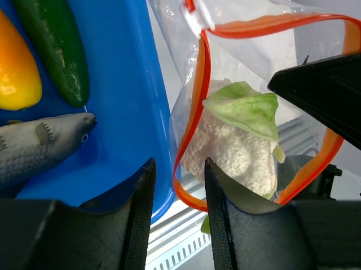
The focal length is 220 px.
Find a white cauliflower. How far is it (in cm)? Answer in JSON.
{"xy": [231, 152], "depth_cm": 16.0}
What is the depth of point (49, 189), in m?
0.224
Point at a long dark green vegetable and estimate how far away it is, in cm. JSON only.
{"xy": [56, 50], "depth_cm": 21.3}
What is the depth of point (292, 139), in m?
0.558
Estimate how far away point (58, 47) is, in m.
0.213
